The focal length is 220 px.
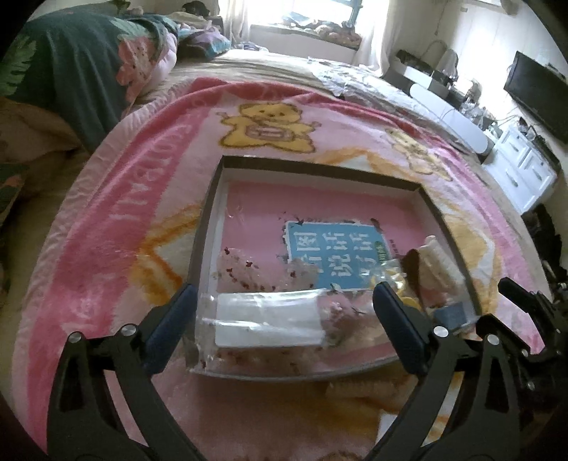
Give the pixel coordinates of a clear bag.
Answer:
(269, 321)

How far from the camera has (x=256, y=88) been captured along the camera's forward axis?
1.524 feet

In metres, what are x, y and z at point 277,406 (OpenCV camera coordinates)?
(-0.004, 0.138, 0.125)

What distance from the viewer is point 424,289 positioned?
21.2 cm

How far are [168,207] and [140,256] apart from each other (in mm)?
68

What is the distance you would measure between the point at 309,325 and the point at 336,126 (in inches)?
16.98

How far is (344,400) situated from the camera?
0.13m

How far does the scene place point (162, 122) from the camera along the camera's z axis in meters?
0.33

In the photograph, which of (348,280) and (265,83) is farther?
(265,83)

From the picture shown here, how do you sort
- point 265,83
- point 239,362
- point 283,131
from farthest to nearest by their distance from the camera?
point 265,83 → point 283,131 → point 239,362

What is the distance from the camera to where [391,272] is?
20.6 centimetres

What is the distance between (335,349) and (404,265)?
12.3cm

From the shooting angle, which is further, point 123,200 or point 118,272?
point 123,200

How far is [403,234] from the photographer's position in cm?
26.5

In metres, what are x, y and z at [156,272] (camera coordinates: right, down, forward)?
(-0.120, 0.044, 0.179)

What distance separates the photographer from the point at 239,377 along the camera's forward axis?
0.355ft

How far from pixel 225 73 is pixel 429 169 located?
2.411ft

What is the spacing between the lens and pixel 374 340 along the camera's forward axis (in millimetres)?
155
